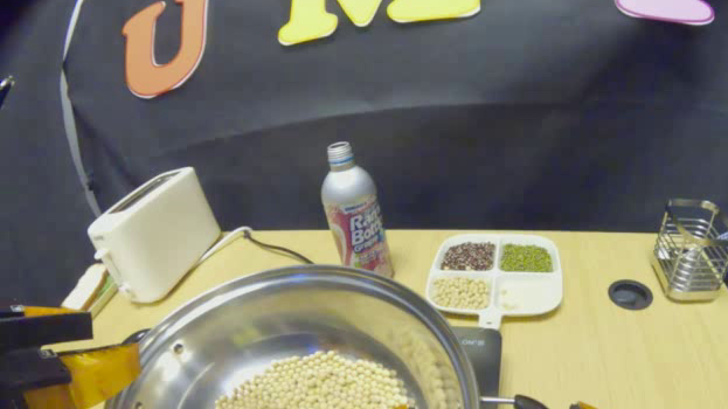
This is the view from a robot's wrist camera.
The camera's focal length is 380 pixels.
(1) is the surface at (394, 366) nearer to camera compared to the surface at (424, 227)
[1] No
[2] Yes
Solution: [2]
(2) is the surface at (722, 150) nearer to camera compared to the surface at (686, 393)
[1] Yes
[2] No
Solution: [2]
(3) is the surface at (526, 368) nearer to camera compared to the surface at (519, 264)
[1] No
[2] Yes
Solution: [2]
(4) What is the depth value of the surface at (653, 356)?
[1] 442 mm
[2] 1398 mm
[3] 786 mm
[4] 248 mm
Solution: [4]
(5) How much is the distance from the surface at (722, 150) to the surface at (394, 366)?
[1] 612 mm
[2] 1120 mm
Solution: [1]
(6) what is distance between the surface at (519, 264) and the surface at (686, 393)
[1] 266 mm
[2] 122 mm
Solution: [1]
